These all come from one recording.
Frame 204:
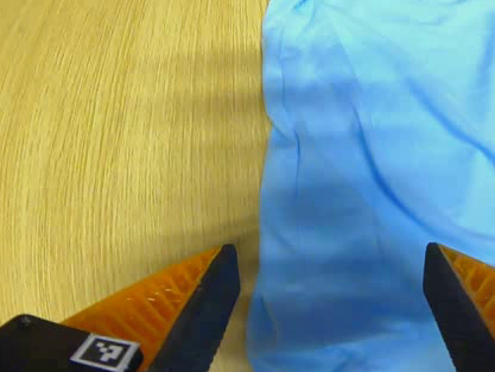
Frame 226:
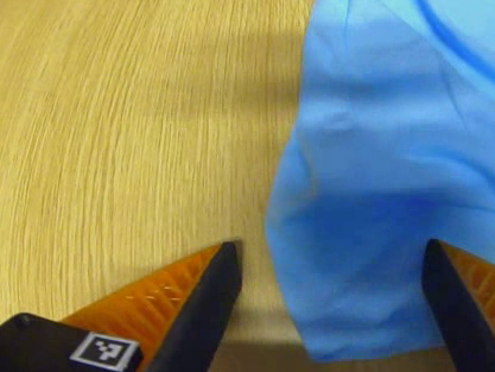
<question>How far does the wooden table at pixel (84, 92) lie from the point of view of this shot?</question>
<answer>Close to 222 mm.</answer>
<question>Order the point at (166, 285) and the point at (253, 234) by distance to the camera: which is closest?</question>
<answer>The point at (166, 285) is nearer the lens.</answer>
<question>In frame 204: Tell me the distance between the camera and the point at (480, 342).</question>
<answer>Roughly 84 mm from the viewpoint.</answer>
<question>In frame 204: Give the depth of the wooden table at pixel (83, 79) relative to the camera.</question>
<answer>Somewhere near 305 mm.</answer>
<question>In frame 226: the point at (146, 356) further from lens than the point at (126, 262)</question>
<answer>no</answer>
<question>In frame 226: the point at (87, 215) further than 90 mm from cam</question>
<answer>yes</answer>
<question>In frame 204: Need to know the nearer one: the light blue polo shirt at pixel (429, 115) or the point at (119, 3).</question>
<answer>The light blue polo shirt at pixel (429, 115).</answer>
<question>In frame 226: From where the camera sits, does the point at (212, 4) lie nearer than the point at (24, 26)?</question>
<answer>yes</answer>
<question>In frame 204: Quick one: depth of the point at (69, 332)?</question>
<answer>It's roughly 92 mm from the lens.</answer>
